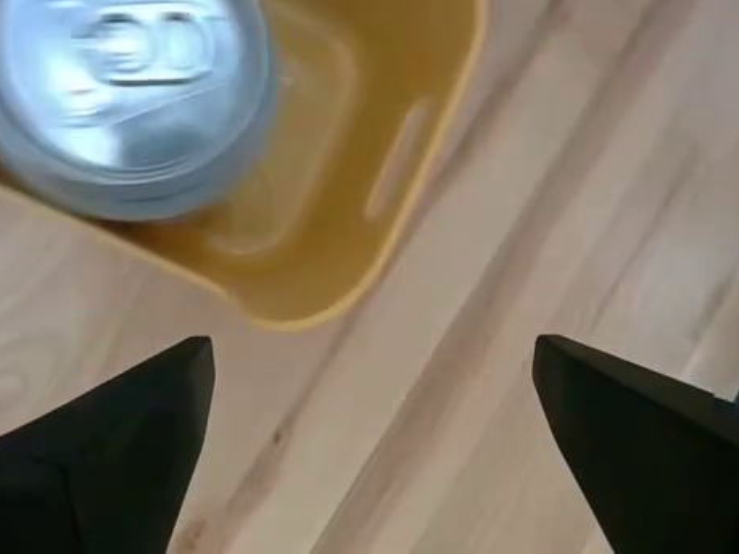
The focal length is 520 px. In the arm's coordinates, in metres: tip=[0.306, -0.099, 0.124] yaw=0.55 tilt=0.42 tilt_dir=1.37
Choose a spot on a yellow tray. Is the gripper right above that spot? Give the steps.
Yellow tray: at (287, 248)
Spot straight below the gripper: (272, 298)
Error right in the image ≈ 0.006 m
Error up in the image ≈ 0.022 m
Image right, in the arm's axes = (cos(yaw), sin(yaw)) = (cos(0.55), sin(0.55)) = (0.853, 0.523)
Image up, in the arm's axes = (-sin(yaw), cos(yaw)) = (-0.523, 0.853)
Move = error right × image right + error up × image up = 0.006 × (0.853, 0.523) + 0.022 × (-0.523, 0.853) = (-0.006, 0.022) m
Target = tip + move = (0.306, -0.099) + (-0.006, 0.022) = (0.300, -0.077) m
Distance to move = √((-0.006)² + 0.022²) = 0.023 m
Lined up (within 0.02 m)? 0.023 ≥ 0.02, so no
